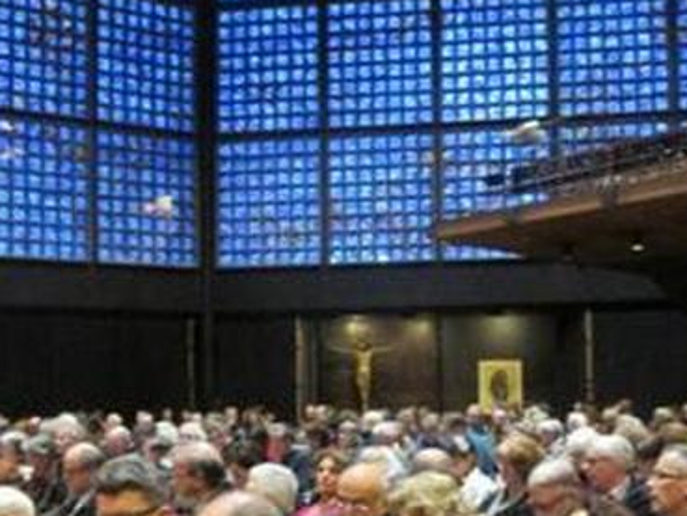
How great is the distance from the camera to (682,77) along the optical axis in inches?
965

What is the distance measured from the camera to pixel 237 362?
85.0 feet

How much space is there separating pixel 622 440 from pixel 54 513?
3905mm

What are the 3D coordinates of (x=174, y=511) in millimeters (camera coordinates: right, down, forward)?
(-719, 1075, 6475)

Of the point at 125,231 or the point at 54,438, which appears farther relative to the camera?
the point at 125,231

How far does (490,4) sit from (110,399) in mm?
8939

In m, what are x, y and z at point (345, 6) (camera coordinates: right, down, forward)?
(0.03, -4.21, 25.71)

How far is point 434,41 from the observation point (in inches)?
1000

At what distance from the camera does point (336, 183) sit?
1004 inches

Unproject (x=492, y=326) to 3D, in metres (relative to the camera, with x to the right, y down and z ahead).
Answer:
(2.47, 1.14, 25.36)

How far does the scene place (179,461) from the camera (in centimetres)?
798

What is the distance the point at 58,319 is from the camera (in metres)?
23.7

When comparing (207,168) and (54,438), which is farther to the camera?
(207,168)

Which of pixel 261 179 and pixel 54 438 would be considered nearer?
pixel 54 438

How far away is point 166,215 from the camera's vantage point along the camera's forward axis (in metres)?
25.2

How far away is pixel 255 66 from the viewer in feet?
84.8

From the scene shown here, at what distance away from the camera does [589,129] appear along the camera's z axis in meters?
24.7

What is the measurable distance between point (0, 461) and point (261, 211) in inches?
666

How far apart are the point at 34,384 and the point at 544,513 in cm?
1796

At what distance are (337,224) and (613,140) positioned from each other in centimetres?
473

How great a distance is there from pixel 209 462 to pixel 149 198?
17470 millimetres
